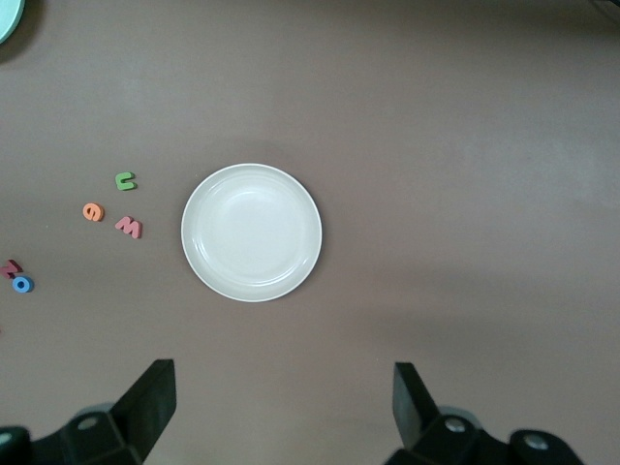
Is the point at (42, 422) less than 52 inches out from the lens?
yes
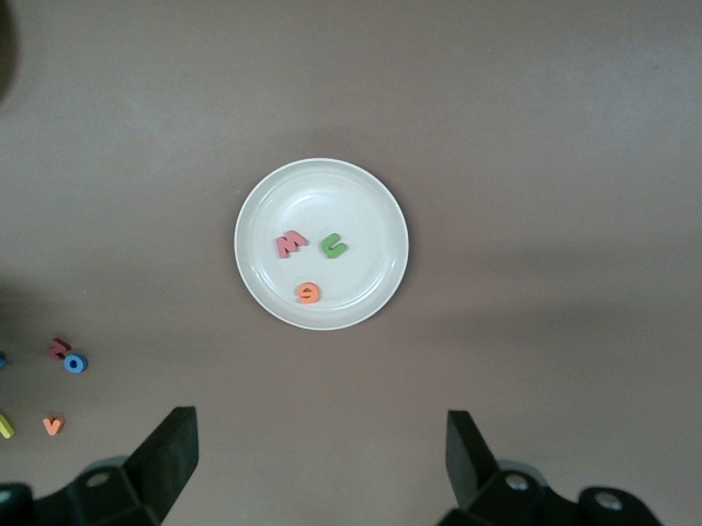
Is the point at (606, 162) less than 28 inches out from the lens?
yes
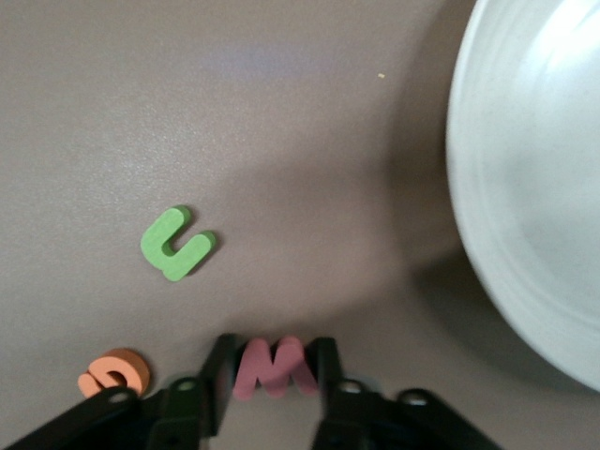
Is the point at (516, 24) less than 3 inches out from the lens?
no
